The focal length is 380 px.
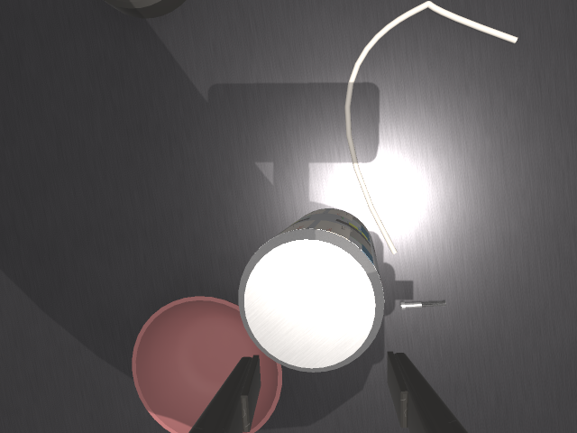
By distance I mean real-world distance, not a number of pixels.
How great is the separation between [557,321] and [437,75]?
195 mm

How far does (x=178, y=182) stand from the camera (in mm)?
303

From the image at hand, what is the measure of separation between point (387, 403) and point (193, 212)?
0.691 ft

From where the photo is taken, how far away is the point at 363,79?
0.269 metres

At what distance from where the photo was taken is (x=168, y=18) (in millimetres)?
291

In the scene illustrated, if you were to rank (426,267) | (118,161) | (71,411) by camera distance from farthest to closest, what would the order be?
1. (71,411)
2. (118,161)
3. (426,267)

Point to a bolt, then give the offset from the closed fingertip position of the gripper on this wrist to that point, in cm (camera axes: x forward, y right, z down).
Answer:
[421, 304], offset (14.5, 8.6, 1.4)

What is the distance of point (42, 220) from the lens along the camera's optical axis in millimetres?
328

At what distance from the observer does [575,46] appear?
0.793ft

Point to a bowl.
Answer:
[196,362]

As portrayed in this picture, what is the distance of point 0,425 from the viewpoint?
35.6 cm

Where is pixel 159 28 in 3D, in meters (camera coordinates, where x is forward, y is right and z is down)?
(0.293, -0.096, -0.140)

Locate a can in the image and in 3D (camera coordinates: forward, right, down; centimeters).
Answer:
[314, 292], at (16.6, 1.1, 3.3)

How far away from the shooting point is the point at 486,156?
0.259 metres

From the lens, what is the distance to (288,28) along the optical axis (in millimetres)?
276

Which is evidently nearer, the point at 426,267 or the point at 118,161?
the point at 426,267

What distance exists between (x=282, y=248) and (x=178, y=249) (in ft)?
0.541

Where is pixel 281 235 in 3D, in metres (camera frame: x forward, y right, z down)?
(0.169, -0.003, 0.009)

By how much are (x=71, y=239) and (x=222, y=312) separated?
0.456 feet
